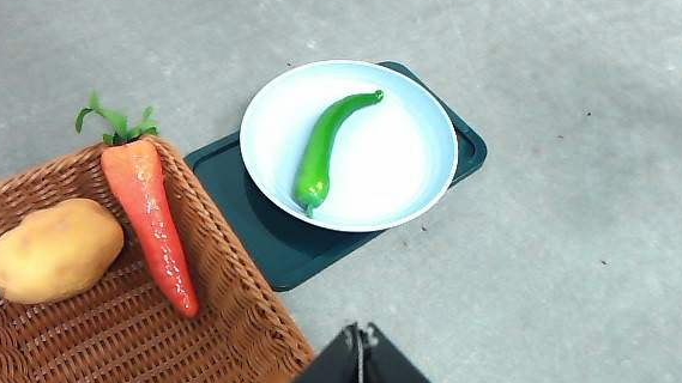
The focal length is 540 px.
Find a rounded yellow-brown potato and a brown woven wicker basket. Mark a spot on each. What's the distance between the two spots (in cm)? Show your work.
Rounded yellow-brown potato: at (53, 257), depth ≈ 36.9 cm
Brown woven wicker basket: at (103, 368), depth ≈ 38.6 cm
Difference across the image ≈ 8.3 cm
Depth difference = 38.6 − 36.9 = 1.7 cm
Straight-line distance = √(difference across the image² + depth difference²) = √(8.3² + 1.7²) = 8.5 cm
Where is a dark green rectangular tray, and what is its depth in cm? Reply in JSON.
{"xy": [289, 249], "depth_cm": 46.4}
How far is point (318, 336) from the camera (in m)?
0.429
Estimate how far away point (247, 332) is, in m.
0.388
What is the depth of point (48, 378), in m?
0.380
